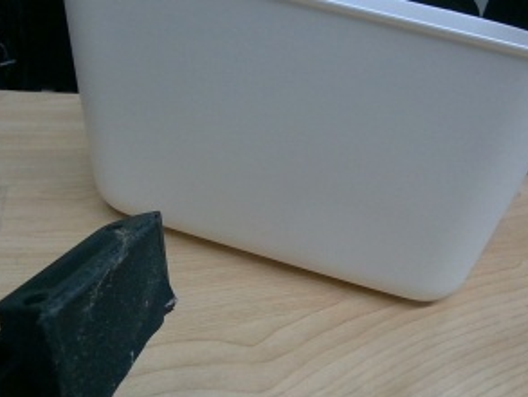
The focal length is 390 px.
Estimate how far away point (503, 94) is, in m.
0.163
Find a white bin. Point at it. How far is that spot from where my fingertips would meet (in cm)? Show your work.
Where the fingertips would meet: at (348, 243), depth: about 11.4 cm
White bin: at (325, 129), depth: about 18.8 cm
Ahead = object depth - fingertip depth = 18.8 - 11.4 = 7.4 cm
Right of the fingertips: about -0.5 cm
Down from the fingertips: about -5.0 cm
Total distance = sqrt(ahead^2 + right^2 + down^2) = sqrt(7.4^2 + (-0.5)^2 + (-5.0)^2) = 8.9 cm
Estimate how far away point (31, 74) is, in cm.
146.9
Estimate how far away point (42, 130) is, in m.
0.334
